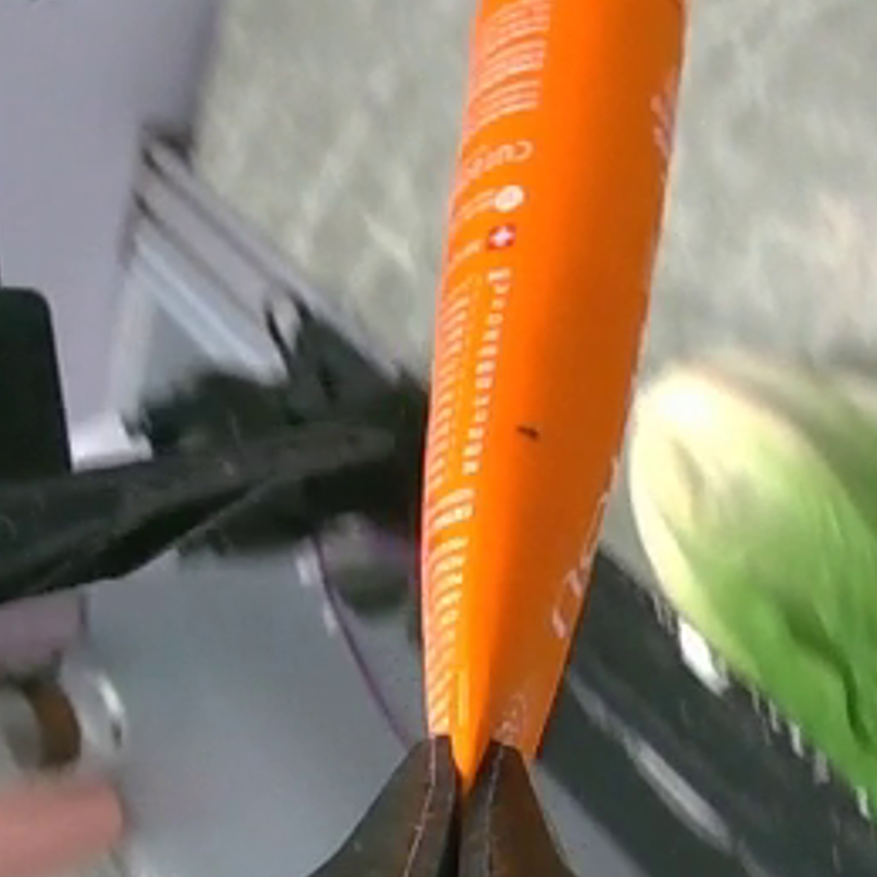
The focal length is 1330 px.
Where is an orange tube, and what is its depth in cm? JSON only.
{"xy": [551, 231], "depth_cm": 16.2}
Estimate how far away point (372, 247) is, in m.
0.701
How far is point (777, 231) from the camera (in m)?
0.516
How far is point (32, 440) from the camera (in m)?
0.257
